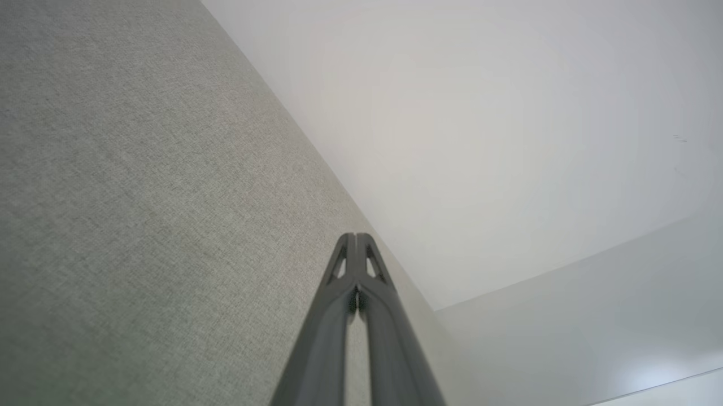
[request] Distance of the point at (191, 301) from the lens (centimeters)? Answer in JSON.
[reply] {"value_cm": 17.2}
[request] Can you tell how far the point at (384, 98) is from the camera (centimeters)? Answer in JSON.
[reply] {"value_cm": 58.8}
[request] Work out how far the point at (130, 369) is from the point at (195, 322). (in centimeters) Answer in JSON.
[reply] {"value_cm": 3.8}
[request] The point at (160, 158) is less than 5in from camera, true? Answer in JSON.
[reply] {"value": false}
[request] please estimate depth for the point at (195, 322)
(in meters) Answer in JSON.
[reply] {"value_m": 0.168}
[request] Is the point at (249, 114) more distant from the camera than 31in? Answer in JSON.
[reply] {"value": false}
